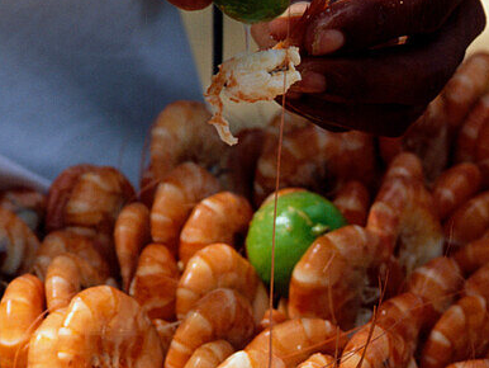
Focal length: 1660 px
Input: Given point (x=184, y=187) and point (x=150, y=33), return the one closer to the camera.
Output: Looking at point (x=184, y=187) and point (x=150, y=33), what sits nearer the lens is point (x=184, y=187).
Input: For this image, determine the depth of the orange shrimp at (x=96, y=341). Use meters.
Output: The depth at the orange shrimp at (x=96, y=341) is 0.636m.
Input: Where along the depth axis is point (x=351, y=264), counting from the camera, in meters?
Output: The z-distance from the camera to point (x=351, y=264) is 0.675m.
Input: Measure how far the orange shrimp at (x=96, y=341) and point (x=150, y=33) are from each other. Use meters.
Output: The orange shrimp at (x=96, y=341) and point (x=150, y=33) sit about 0.266m from each other.
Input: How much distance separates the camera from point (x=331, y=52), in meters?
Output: From the viewpoint of this photo, point (x=331, y=52) is 0.610m away.
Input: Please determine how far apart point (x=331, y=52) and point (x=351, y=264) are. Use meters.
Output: Point (x=331, y=52) and point (x=351, y=264) sit about 0.103m from each other.
